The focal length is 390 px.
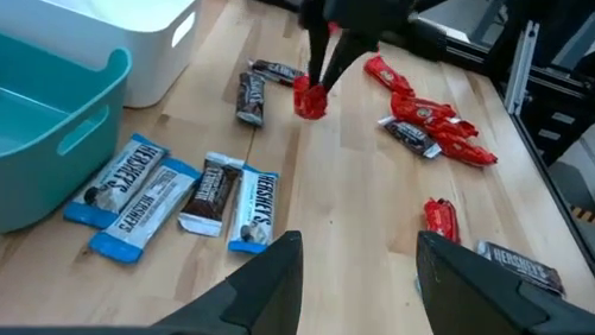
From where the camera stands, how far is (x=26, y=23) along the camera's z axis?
30.5 centimetres

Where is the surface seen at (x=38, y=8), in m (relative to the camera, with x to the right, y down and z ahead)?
(-0.189, -0.116, 0.298)

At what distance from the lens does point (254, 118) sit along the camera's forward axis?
37.8cm

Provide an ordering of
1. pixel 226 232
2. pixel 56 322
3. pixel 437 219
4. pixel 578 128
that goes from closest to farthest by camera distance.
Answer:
pixel 56 322 < pixel 226 232 < pixel 437 219 < pixel 578 128

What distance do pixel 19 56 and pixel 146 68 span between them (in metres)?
0.09

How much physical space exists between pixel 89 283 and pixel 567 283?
40.1cm

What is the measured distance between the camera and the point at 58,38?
0.31 meters

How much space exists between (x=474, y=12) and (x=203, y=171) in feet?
13.16

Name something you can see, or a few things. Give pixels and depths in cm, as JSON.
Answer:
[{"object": "wrapper", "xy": [309, 100], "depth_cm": 37.0}]

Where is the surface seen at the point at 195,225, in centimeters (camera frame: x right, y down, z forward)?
(-7.4, 4.2, 28.4)

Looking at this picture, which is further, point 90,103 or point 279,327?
point 90,103

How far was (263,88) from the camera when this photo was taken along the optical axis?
42.1 centimetres

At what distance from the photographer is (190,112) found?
37.8cm

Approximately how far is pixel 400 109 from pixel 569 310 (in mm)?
421

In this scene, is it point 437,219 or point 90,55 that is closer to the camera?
point 90,55

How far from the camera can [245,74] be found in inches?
16.94

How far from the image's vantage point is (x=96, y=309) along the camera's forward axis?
23.1 centimetres

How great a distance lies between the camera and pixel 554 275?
1.088 ft
